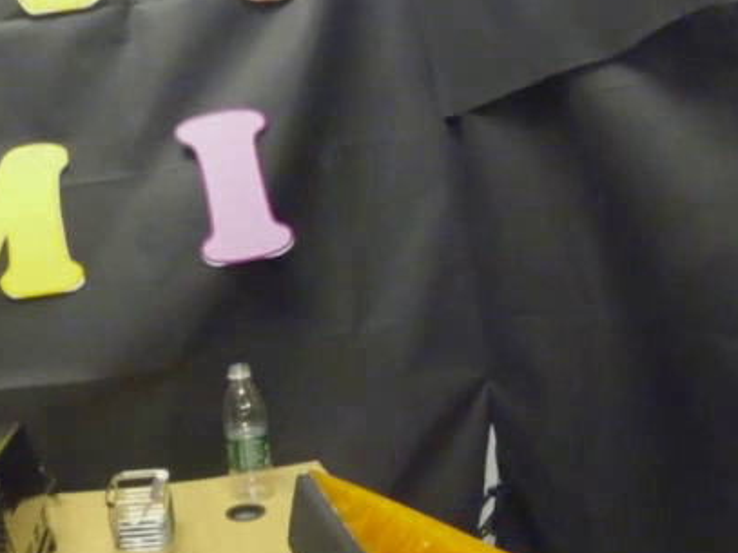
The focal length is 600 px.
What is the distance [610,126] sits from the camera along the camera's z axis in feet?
2.518

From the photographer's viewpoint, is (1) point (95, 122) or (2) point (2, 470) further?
(1) point (95, 122)

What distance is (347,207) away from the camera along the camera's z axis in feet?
3.578

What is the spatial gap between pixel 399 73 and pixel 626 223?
0.585 meters

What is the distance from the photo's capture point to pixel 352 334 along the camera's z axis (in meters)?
1.075

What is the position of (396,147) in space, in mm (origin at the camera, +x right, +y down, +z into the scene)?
(63, -274, 1107)

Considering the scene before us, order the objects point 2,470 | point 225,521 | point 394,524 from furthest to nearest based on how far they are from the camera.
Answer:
1. point 225,521
2. point 2,470
3. point 394,524

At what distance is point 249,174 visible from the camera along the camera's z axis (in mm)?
1015

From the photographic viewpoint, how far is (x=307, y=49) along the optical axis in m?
1.058

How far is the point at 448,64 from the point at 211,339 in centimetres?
74.2

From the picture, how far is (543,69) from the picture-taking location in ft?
2.810

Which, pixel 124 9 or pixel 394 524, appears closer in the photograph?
pixel 394 524

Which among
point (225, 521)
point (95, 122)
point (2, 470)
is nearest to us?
point (2, 470)

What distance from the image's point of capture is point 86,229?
916 millimetres

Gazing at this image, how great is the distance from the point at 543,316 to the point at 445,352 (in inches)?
8.79

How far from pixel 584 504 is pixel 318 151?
86.3cm

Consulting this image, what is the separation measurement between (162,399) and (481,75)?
2.837ft

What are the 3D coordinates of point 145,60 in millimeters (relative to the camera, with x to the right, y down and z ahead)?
(-392, -467, 972)

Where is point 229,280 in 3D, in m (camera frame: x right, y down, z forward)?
(-0.243, 0.008, 0.998)

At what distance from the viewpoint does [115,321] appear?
36.39 inches

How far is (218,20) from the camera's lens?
3.354 feet

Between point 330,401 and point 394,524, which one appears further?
point 330,401

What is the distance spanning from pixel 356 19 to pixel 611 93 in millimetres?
609
